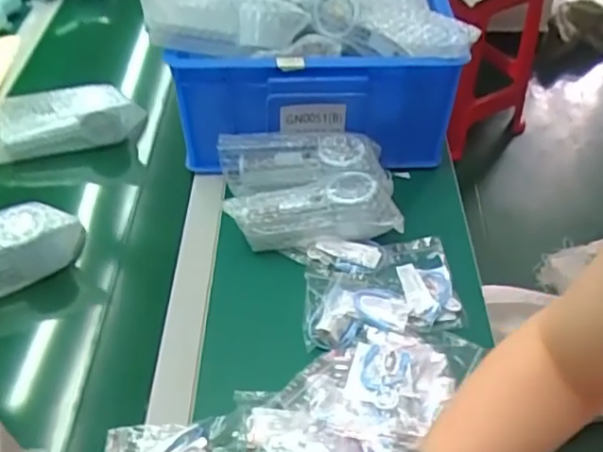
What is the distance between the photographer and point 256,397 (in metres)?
0.556

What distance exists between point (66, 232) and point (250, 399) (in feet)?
0.889

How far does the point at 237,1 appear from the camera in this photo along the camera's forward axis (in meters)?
0.689

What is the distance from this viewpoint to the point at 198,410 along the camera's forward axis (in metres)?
0.806

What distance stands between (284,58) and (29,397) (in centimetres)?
59.4

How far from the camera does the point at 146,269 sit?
1.053 metres

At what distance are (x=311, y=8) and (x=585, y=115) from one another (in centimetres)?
203.3

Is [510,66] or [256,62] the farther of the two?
[510,66]

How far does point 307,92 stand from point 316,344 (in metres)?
0.287

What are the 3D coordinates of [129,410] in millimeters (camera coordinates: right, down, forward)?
(-297, 319, 1056)

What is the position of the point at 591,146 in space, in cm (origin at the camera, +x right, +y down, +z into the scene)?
(105.0, -28.7, 222.3)

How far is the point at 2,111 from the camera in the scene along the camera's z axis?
794 mm

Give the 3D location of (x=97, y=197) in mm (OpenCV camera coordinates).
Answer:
(-301, -41, 916)

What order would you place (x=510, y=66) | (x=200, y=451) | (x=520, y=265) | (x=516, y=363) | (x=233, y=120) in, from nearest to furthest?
1. (x=516, y=363)
2. (x=200, y=451)
3. (x=233, y=120)
4. (x=520, y=265)
5. (x=510, y=66)

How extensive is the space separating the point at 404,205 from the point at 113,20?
0.701m

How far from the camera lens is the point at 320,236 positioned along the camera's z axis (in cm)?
68.4

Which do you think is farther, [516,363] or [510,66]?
[510,66]

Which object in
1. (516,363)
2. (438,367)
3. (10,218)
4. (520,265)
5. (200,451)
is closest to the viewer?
(516,363)

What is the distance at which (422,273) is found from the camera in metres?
0.677

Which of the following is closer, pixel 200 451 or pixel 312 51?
pixel 200 451

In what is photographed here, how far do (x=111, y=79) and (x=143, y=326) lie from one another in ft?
1.782

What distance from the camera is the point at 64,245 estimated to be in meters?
0.668

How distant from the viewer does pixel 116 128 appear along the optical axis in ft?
2.704
